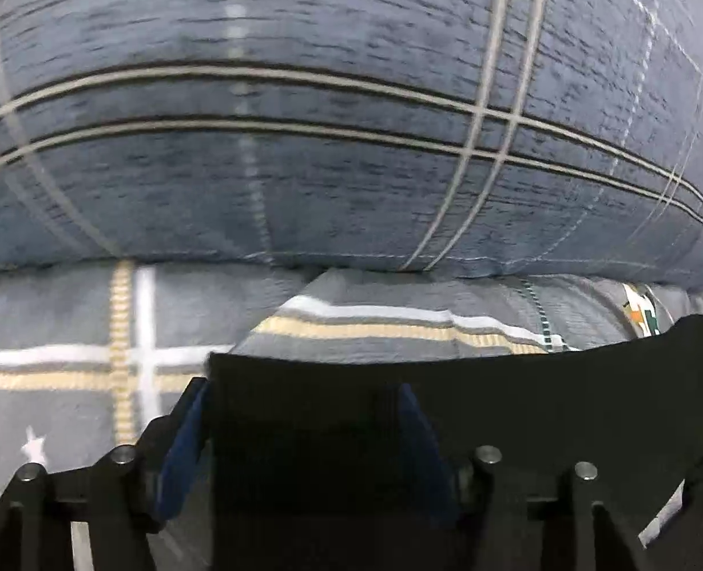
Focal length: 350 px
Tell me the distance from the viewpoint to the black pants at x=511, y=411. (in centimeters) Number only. 13.1
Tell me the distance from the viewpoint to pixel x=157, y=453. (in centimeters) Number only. 6.3
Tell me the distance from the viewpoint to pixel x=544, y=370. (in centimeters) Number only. 14.7
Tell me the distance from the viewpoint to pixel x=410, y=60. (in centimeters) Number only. 7.5
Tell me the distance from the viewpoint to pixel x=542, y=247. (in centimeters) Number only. 15.6
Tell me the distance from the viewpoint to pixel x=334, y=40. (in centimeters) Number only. 6.8
